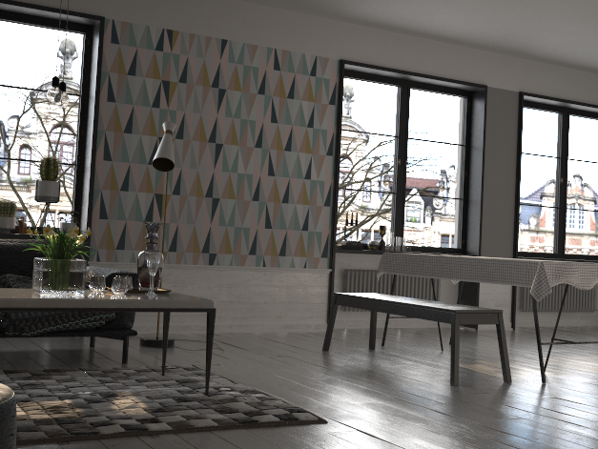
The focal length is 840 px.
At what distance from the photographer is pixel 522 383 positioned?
5.32 m

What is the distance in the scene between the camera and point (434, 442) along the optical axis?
3600 millimetres

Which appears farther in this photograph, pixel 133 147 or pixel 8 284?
pixel 133 147

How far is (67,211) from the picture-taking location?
123ft

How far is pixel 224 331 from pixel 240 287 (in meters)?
0.41

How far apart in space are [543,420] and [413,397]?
789mm

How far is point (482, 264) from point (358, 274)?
271 cm

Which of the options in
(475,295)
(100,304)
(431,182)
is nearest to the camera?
(100,304)

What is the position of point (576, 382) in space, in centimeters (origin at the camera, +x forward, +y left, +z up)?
(545, -182, -104)

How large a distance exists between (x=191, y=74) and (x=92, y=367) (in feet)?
10.1

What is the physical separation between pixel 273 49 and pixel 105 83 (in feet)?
5.26

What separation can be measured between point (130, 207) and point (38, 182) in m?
0.76

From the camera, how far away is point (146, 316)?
7.27 meters

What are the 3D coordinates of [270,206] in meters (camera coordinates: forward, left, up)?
(7.80, 0.26, 0.17)

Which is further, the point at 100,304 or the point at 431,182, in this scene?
the point at 431,182

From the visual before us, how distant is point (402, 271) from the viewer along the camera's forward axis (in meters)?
6.76

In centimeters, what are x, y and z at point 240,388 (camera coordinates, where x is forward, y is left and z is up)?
(460, 31, -88)

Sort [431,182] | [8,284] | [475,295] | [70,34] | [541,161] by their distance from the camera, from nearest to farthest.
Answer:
[8,284] → [475,295] → [70,34] → [431,182] → [541,161]

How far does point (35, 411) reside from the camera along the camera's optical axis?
12.6ft

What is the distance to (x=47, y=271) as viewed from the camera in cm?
428

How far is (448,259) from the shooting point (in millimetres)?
6220

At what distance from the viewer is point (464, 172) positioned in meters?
9.09

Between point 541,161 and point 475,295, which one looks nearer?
point 475,295
